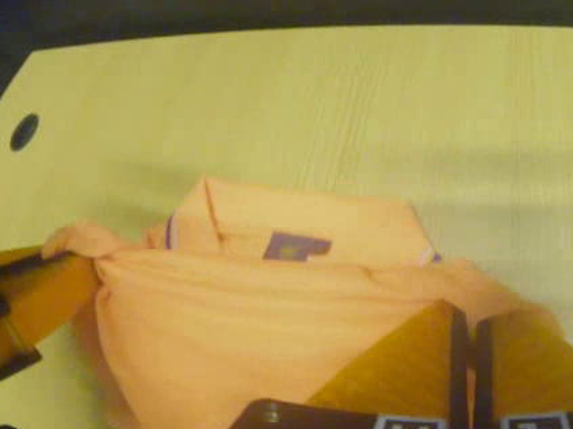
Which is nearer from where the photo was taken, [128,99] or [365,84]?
[365,84]

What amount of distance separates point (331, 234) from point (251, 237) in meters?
0.066

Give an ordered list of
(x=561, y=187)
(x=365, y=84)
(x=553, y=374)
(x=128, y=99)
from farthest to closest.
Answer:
1. (x=128, y=99)
2. (x=365, y=84)
3. (x=561, y=187)
4. (x=553, y=374)

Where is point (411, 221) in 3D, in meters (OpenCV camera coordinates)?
(0.089, 0.006, 0.304)

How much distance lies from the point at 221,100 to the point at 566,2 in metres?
0.350

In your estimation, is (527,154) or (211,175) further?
(211,175)

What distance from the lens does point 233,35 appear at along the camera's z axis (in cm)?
49.7

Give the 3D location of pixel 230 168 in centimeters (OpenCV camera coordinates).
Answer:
(-5.1, -4.4, 39.4)

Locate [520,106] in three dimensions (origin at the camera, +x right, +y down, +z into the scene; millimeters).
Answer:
(191, -99, 308)

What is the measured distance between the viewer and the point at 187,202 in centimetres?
38.2

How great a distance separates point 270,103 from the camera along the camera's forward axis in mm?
416

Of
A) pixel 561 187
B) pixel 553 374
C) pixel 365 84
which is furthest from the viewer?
pixel 365 84

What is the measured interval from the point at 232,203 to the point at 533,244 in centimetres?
23.5

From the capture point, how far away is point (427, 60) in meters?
0.367

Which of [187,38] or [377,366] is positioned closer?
[377,366]

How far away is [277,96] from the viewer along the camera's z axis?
41.6 cm

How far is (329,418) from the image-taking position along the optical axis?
0.084 m

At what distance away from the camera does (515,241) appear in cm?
26.8

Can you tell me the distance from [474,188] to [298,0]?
0.266m

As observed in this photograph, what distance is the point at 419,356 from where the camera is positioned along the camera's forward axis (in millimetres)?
113

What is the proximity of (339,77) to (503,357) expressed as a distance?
0.354 m

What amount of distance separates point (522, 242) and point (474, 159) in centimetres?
8.6

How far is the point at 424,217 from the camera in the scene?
0.995 feet
